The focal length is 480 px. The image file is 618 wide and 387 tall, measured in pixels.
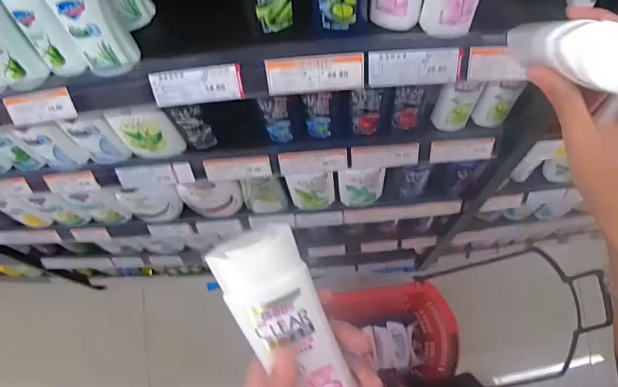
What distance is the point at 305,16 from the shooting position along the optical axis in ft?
1.40

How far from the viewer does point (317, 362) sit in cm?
29.6

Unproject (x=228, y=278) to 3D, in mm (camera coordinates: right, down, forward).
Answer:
(-50, 52, 288)

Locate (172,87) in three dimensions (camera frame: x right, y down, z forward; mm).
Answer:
(-141, -104, 462)

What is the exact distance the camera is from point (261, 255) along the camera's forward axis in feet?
0.93

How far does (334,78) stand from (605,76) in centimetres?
29.7

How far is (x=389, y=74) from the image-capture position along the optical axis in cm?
45.5

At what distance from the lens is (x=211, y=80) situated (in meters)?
0.46

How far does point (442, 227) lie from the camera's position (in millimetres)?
1132

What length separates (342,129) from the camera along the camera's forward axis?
24.48 inches

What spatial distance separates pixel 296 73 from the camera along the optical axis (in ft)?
1.48

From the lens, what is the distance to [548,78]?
0.25m

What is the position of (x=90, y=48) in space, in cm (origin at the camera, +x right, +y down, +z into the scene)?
(-21.9, -13.5, 41.5)
